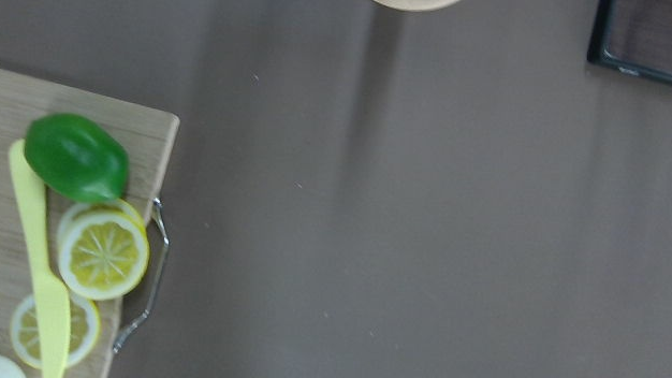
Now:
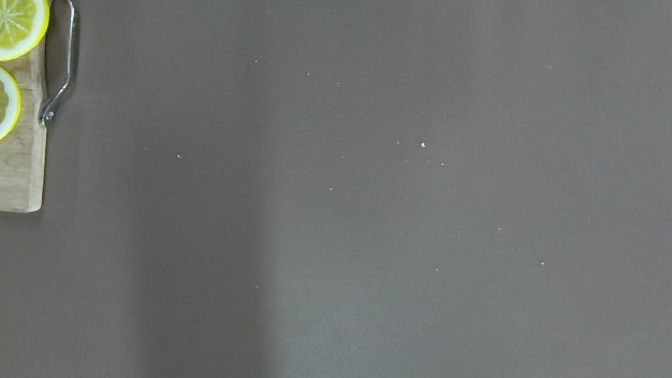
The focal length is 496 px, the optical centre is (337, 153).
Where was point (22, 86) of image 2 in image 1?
[103, 316]
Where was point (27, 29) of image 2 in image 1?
[125, 274]
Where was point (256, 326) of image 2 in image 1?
out of view
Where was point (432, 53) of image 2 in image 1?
[482, 332]
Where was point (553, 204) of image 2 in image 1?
out of view
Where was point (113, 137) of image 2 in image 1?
[177, 368]
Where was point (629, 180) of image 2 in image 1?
out of view
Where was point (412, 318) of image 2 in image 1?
out of view
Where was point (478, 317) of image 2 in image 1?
out of view
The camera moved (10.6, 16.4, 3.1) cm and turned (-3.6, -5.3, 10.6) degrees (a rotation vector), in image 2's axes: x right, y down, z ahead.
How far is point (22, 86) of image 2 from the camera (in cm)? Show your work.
In image 1: (103, 316)
Lens distortion: small
With the camera's turn undone = (103, 316) rotated by (3.6, 5.3, -10.6) degrees = (190, 311)
Parallax in y = 311 - 86 = 225 px
Pixels from centre = 311 - 153 = 158 px
Depth = (focal length * move down - pixels from centre * move ahead) / parallax = (496 * 16.4 - 158 * 3.1) / 225 = (8134.4 - 489.8) / 225 = 7644.6 / 225 = 34.0 cm
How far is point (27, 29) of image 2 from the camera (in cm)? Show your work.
In image 1: (125, 274)
Lens distortion: small
With the camera's turn undone = (125, 274) rotated by (3.6, 5.3, -10.6) degrees = (201, 269)
Parallax in y = 269 - 29 = 240 px
Pixels from centre = 269 - 153 = 116 px
Depth = (focal length * move down - pixels from centre * move ahead) / parallax = (496 * 16.4 - 116 * 3.1) / 240 = (8134.4 - 359.6) / 240 = 7774.8 / 240 = 32.4 cm
